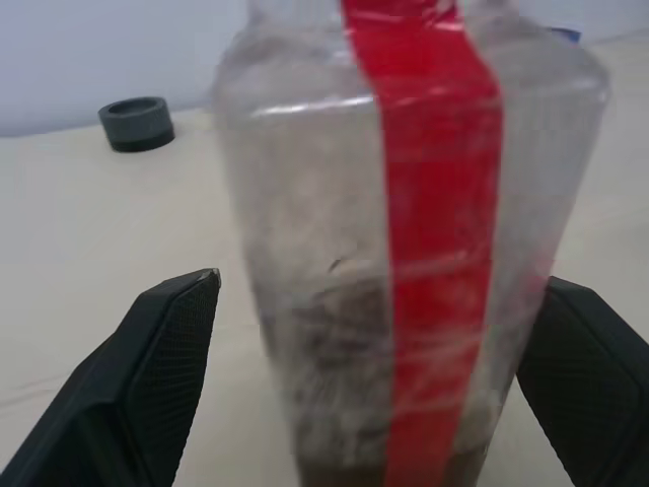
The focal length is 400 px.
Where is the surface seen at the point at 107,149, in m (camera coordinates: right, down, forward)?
(-0.209, -0.092, 0.382)

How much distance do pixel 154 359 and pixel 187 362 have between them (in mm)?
13

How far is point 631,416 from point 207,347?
78mm

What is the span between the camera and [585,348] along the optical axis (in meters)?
0.067

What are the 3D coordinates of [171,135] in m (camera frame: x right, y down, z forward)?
(-0.148, -0.106, 0.386)

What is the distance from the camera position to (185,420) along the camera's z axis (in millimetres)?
73

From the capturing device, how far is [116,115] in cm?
36.5

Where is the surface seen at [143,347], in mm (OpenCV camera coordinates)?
(-28, 16, 63)

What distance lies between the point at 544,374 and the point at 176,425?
0.068 meters

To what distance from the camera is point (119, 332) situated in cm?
6.6

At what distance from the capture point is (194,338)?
3.15 inches

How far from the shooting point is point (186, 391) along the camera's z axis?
7.4 cm

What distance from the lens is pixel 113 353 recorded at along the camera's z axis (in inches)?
2.43

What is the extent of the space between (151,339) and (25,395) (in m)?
0.126

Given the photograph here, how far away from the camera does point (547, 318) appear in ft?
0.249

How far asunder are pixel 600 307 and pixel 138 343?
0.263 feet

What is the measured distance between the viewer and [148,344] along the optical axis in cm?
6.4
